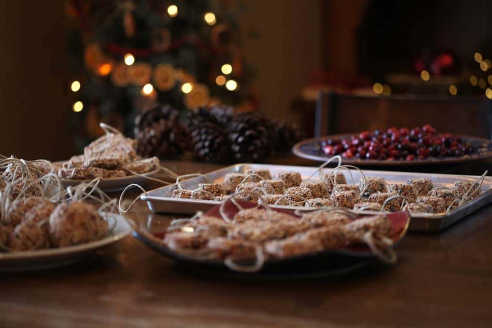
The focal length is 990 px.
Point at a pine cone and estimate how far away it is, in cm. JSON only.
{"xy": [163, 139], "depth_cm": 175.2}
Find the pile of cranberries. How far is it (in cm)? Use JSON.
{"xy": [398, 144], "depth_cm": 157.1}
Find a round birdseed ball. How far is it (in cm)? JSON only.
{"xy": [76, 224], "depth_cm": 105.7}
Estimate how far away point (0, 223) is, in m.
1.089
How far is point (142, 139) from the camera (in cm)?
175.9
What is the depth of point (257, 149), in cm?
168.4
